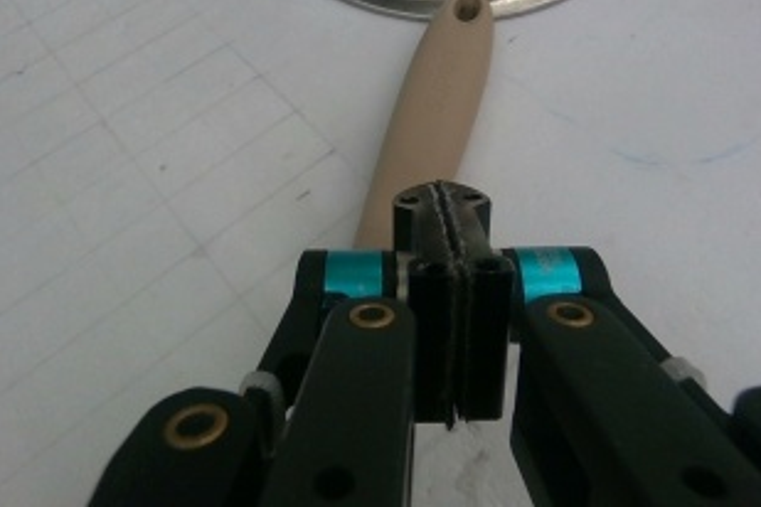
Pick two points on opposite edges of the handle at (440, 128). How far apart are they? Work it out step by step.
Real size ≈ 2.2 cm
Edges: (395, 113), (468, 137)
Apparent size = sqrt((468 - 395)^2 + (137 - 113)^2) = 77 px
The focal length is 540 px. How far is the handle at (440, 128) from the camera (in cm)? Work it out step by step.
Depth = focal length * real size / apparent size = 540 * 2.2 / 77 = 15.4 cm
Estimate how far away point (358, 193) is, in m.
0.15
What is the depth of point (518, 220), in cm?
14.6
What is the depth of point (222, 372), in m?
0.13
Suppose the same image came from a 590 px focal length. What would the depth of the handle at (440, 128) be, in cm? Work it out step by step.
Depth = focal length * real size / apparent size = 590 * 2.2 / 77 = 16.9 cm
